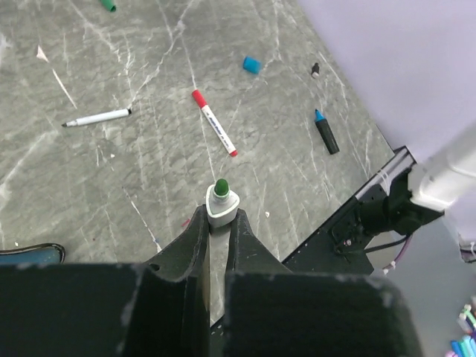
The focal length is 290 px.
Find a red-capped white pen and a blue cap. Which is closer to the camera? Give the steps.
Red-capped white pen: at (225, 140), depth ≈ 46.4 cm
Blue cap: at (251, 65), depth ≈ 54.7 cm
Compare the depths: 46.4 < 54.7
Closer: red-capped white pen
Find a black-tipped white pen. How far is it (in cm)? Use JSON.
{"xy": [116, 114], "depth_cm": 39.3}
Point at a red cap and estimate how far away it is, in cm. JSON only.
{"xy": [197, 96], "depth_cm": 46.6}
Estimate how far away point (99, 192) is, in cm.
35.7
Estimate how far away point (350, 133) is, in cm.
64.8
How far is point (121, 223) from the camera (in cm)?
35.8
